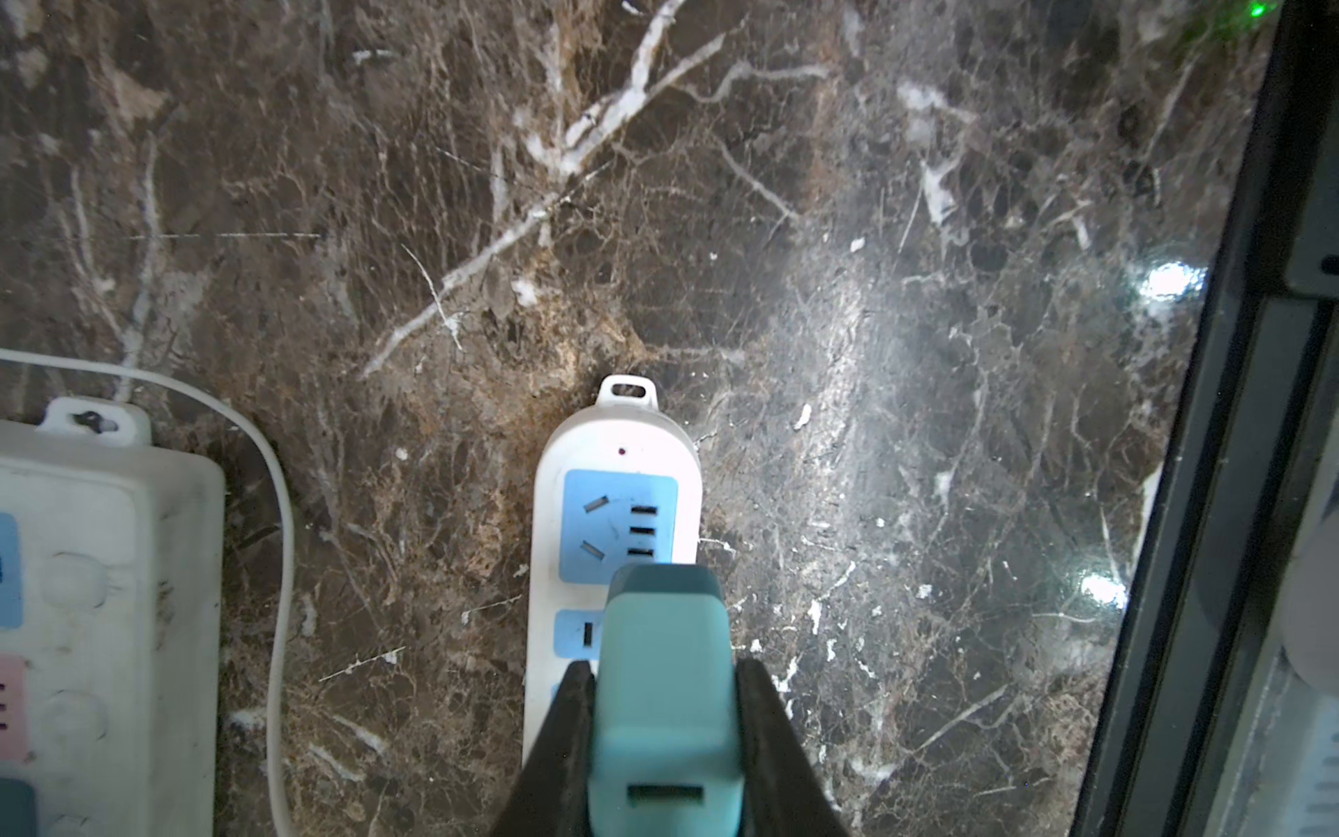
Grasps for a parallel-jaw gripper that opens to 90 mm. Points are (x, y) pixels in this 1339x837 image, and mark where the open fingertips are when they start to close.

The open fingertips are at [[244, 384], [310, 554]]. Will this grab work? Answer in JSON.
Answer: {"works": true}

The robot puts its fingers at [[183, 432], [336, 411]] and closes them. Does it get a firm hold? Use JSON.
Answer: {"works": false, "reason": "blocked"}

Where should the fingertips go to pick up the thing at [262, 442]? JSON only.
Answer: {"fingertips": [[214, 385], [342, 548]]}

